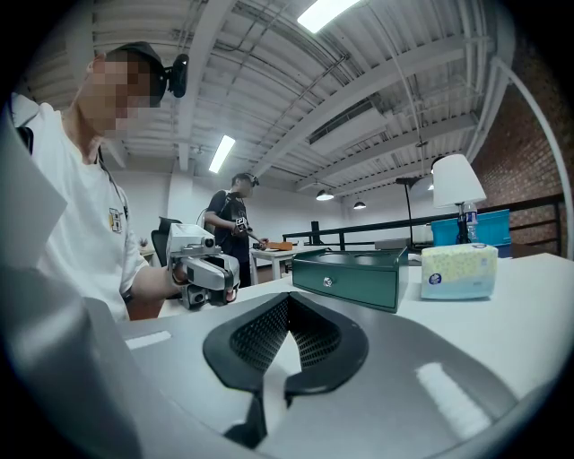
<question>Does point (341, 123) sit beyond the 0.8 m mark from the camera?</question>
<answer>Yes.</answer>
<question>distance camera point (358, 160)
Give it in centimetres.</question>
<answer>306.4 cm.</answer>
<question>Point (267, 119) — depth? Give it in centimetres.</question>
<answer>204.0 cm.</answer>
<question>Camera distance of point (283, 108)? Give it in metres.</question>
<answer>1.833 m.</answer>
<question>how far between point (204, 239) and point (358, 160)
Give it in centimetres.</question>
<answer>387.4 cm.</answer>
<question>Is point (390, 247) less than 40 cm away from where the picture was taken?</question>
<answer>No.</answer>
